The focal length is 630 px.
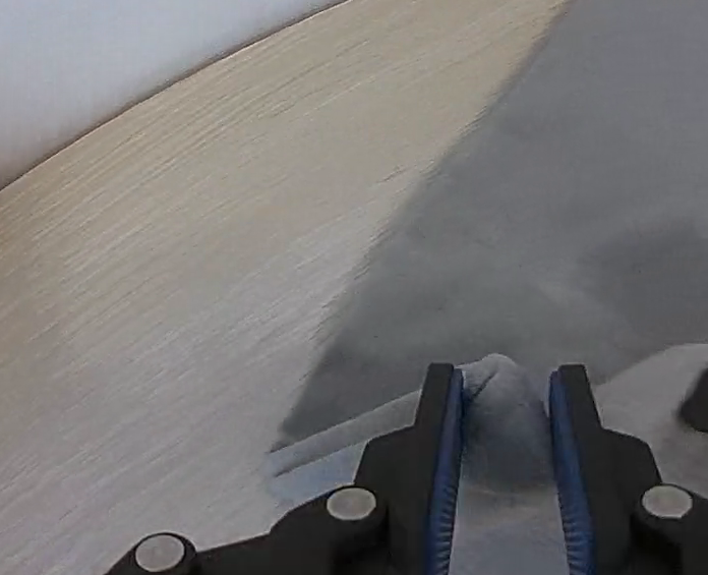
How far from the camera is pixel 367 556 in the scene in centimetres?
8.2

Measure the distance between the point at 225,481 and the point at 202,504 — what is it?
13 mm

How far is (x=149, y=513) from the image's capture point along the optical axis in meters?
0.230

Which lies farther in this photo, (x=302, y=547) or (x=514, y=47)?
(x=514, y=47)

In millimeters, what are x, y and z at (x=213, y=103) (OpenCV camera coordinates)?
(-75, -91, 308)

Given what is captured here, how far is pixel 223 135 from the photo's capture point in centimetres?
30.1

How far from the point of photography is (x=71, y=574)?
215mm

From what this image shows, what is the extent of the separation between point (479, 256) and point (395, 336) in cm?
5.8

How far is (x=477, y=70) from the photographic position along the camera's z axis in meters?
0.339

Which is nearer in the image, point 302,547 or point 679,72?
point 302,547

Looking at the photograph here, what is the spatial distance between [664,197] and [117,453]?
30.5cm

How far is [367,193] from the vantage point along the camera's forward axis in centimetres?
29.6

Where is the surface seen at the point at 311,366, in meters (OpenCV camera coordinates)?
(-0.018, 0.033, 0.260)

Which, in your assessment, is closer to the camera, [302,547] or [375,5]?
[302,547]

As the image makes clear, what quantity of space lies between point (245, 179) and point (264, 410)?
0.108 meters

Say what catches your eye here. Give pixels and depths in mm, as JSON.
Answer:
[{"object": "grey garment", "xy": [616, 184], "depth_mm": 318}]

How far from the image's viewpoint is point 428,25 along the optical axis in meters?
0.349

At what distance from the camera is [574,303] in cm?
28.4
